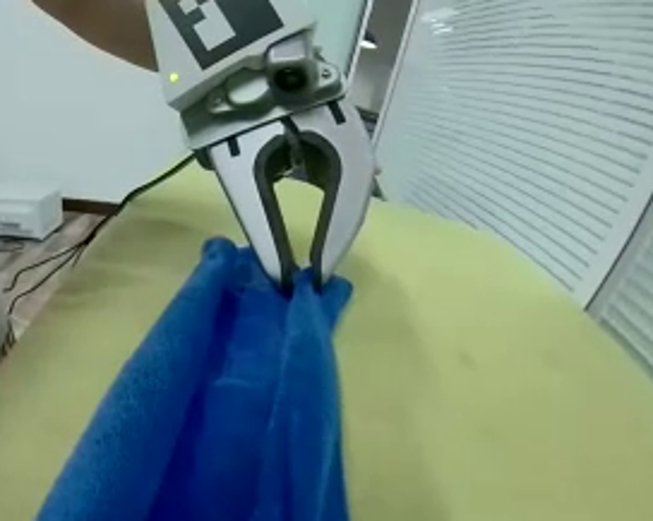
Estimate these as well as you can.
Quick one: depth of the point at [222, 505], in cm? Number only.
11

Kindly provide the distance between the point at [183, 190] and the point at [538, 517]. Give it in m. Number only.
0.43

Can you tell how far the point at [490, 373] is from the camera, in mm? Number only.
243

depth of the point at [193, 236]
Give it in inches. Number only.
12

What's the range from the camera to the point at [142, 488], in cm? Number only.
9

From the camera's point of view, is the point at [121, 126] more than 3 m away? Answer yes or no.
no

